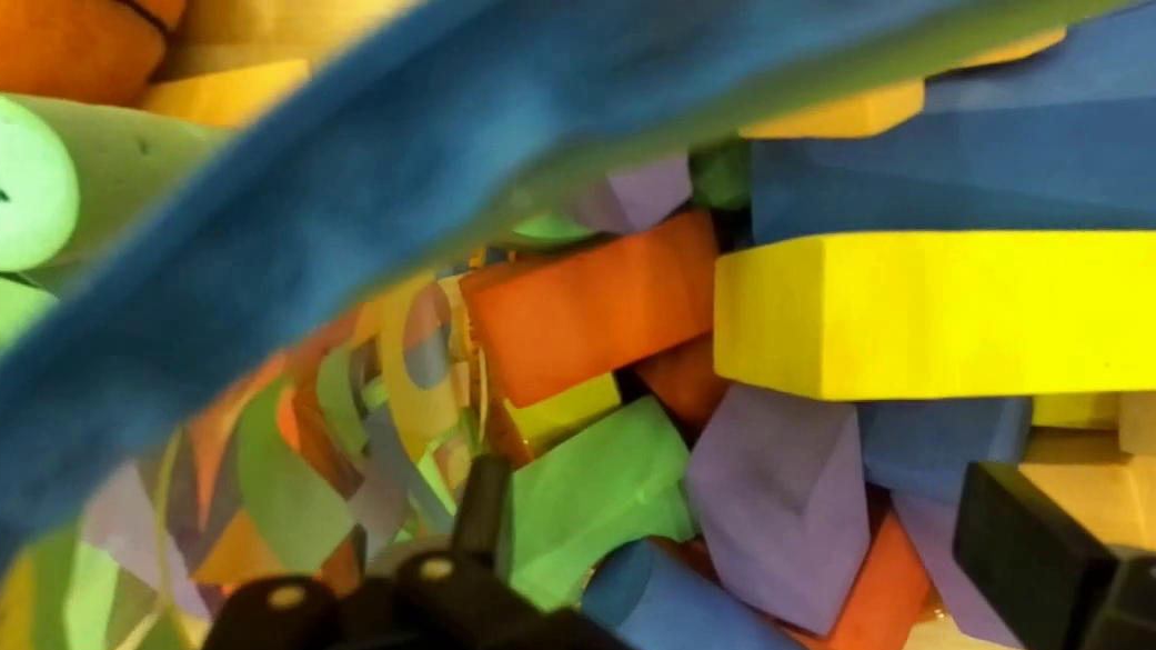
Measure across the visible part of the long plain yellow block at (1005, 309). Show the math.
Real size ~ 3.7 cm
Endpoints: (1005, 232), (1006, 396)
Size in pixels = sqrt((1006 - 1005)**2 + (396 - 232)**2) = 164 px
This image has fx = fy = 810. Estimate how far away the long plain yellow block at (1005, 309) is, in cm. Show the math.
Depth = focal length * real size / size in pixels = 810 * 3.7 / 164 = 18.3 cm
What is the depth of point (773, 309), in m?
0.203
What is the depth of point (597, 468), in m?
0.270
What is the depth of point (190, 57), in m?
0.314
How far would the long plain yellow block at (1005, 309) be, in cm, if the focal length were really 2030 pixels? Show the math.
Depth = focal length * real size / size in pixels = 2030 * 3.7 / 164 = 45.8 cm
